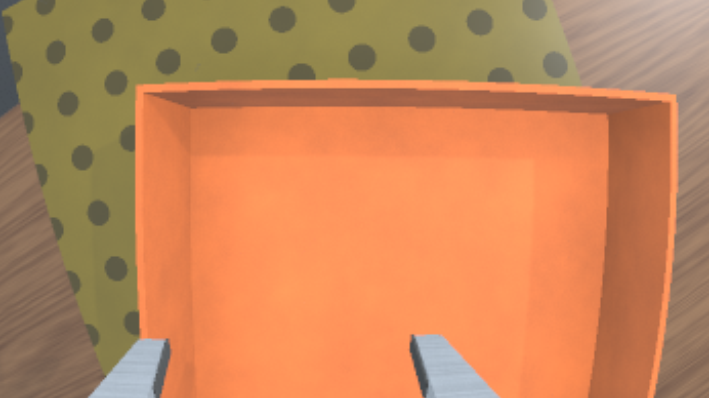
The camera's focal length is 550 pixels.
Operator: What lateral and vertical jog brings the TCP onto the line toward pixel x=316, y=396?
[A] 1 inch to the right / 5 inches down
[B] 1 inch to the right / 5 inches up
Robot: [A] 1 inch to the right / 5 inches down
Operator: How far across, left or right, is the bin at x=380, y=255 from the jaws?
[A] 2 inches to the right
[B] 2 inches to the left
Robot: [A] 2 inches to the right
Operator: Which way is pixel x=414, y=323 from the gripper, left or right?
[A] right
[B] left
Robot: [A] right
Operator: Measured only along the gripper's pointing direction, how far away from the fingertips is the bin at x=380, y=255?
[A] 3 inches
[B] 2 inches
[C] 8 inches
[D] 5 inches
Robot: [D] 5 inches
